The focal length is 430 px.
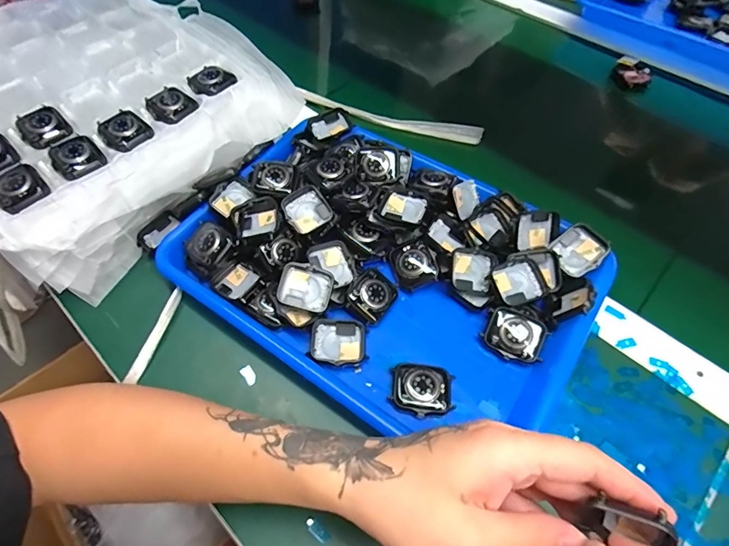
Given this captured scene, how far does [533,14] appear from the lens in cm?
66.6

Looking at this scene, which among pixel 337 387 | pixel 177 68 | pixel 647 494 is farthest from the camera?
pixel 177 68

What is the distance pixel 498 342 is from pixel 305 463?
0.617ft

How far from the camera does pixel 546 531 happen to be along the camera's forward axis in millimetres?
209

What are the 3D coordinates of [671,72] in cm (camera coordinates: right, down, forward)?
(41.2, -27.2, 61.7)

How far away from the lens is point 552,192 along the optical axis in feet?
3.615

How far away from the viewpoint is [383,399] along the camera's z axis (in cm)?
32.9

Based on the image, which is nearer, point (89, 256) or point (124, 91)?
point (89, 256)

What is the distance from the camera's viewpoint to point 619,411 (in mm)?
339

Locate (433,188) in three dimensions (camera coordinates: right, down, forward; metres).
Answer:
(0.061, -0.076, 0.395)

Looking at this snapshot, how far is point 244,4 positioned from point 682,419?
1.017 m

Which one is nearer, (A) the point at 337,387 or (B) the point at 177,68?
(A) the point at 337,387

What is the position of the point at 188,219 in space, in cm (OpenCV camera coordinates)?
(-16.2, -4.9, 38.0)

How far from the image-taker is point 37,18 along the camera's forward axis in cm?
45.5

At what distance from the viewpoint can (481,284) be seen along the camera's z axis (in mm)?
377

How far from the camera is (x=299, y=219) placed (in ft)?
1.248

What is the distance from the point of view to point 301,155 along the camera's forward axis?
413 millimetres

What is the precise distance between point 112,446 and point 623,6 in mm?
826

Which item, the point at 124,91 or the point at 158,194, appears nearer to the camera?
the point at 158,194

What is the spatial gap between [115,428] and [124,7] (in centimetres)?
46.7

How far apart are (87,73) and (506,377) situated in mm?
482

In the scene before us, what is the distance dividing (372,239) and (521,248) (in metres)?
0.132

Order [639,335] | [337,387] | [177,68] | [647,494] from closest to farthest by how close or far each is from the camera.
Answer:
[647,494] → [337,387] → [639,335] → [177,68]
